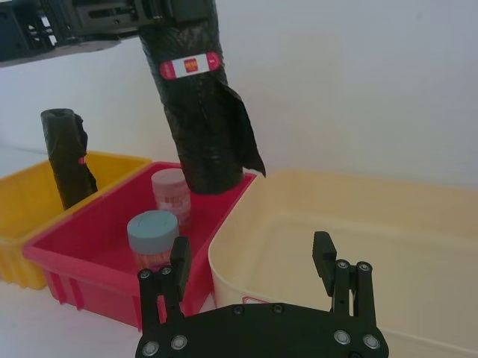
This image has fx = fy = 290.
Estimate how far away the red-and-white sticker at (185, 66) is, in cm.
17.4
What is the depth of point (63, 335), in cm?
28.1
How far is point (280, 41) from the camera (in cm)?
43.8
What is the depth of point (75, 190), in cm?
43.8
